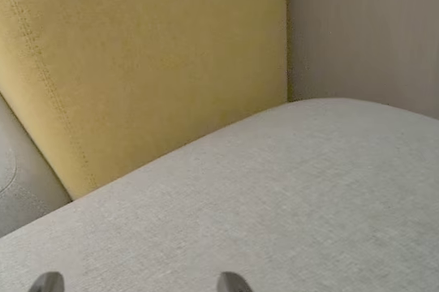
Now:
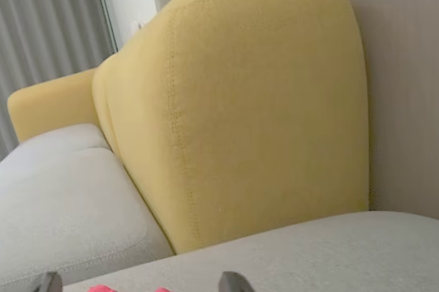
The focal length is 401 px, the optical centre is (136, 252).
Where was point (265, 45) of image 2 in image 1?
out of view
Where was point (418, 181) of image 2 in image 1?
[354, 49]
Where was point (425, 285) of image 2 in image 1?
[430, 240]
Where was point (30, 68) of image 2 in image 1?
out of view
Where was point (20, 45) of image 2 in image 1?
out of view
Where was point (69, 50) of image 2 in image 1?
out of view
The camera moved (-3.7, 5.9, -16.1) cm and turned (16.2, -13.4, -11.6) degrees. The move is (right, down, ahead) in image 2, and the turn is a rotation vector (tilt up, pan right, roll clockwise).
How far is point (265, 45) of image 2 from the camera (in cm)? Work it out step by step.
Same point in image 1: out of view, so can't triangulate
Estimated depth ≈ 52.0 cm
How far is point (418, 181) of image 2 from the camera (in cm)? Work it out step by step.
Same point in image 1: (354, 49)
Lens distortion: small
Corrected for the turn = (354, 49) rotated by (-16.2, 13.4, 11.6) degrees = (498, 213)
Shift in x = 498 − 418 = 80 px
Pixels from centre = 498 − 136 = 362 px
Depth = (focal length × move right − pixels from centre × move ahead) ÷ shift = (401 × (-3.7) − 362 × (-16.1)) ÷ 80 = (-1483.7 − (-5828.2)) ÷ 80 = 4344.5 ÷ 80 = 54.3 cm
